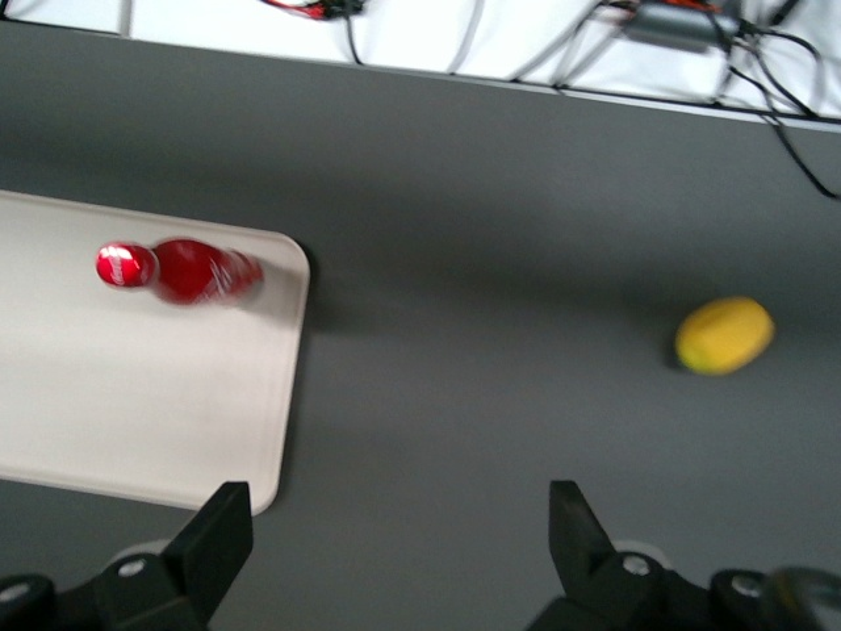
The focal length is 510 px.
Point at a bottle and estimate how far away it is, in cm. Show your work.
Location: (185, 270)
Edges: (179, 238), (179, 304)
Size in the image = 304 - 238 = 66 px
Physical size ≈ 4.7 cm
Distance = focal length * physical size / size in the image = 510 * 4.7 / 66 = 36.3 cm
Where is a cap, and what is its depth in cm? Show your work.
Location: (124, 263)
Edges: (124, 285), (128, 243)
Size in the image = sqrt((128 - 124)^2 + (285 - 243)^2) = 42 px
Physical size ≈ 2.6 cm
Distance = focal length * physical size / size in the image = 510 * 2.6 / 42 = 31.6 cm
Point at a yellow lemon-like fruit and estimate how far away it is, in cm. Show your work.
Location: (723, 335)
Edges: (680, 361), (765, 310)
Size in the image = sqrt((765 - 680)^2 + (361 - 310)^2) = 99 px
Physical size ≈ 8.3 cm
Distance = focal length * physical size / size in the image = 510 * 8.3 / 99 = 42.8 cm
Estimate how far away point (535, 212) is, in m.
0.482
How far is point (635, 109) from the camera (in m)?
0.481
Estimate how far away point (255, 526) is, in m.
0.486
